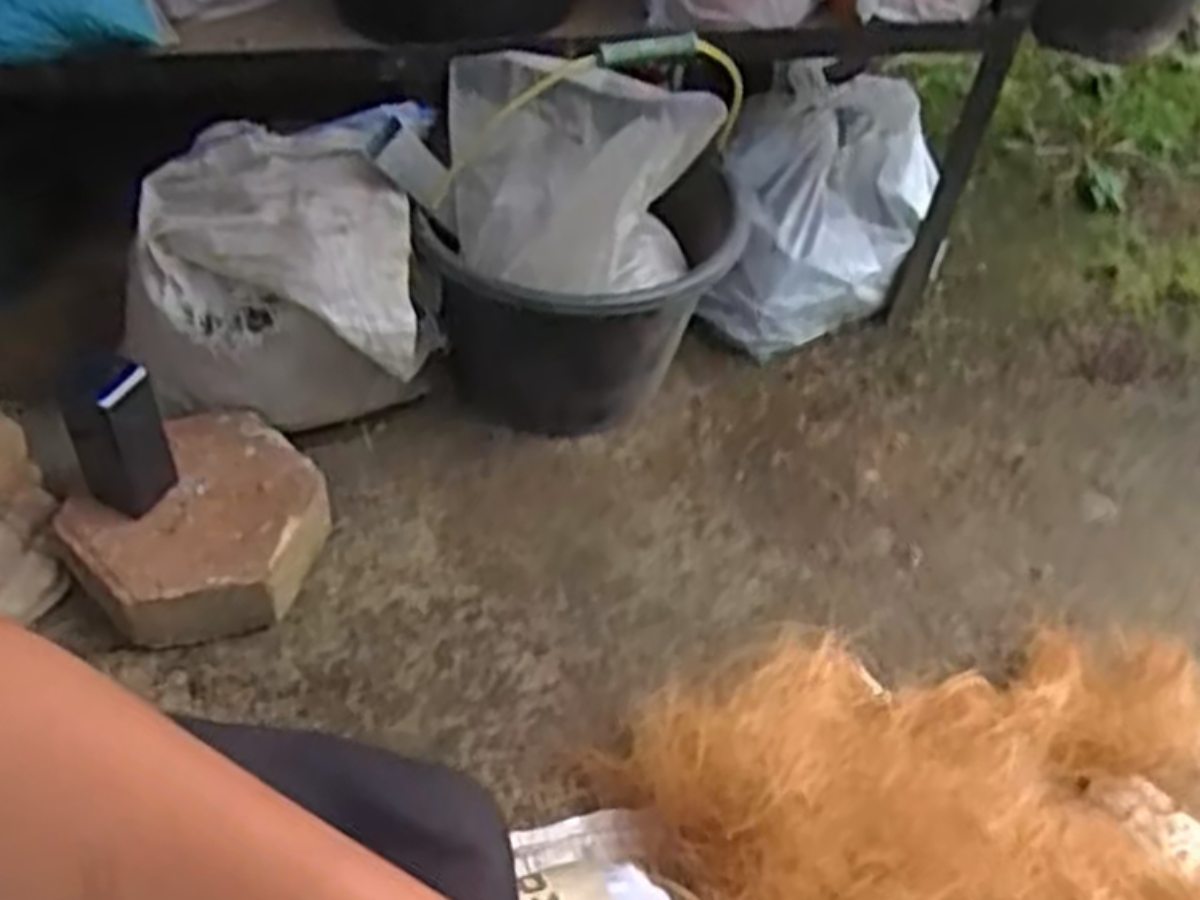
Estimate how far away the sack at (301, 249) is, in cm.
105.8
